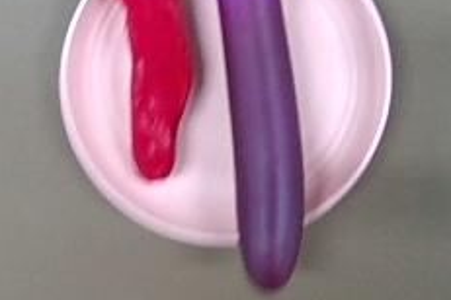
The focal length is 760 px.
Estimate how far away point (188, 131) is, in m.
0.482
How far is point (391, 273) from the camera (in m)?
0.488
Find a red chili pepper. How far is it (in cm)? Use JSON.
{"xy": [159, 71], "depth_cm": 44.3}
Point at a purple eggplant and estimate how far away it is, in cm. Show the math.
Pixel: (260, 100)
Opposite edges: (227, 70), (291, 64)
Span in the image = sqrt((291 - 227)^2 + (70 - 64)^2) = 64 px
Actual span: about 3.6 cm
Depth = focal length * actual span / span in the image = 760 * 3.6 / 64 = 42.8 cm
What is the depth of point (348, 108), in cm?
46.6
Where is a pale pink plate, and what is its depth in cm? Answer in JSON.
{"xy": [342, 82], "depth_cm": 46.5}
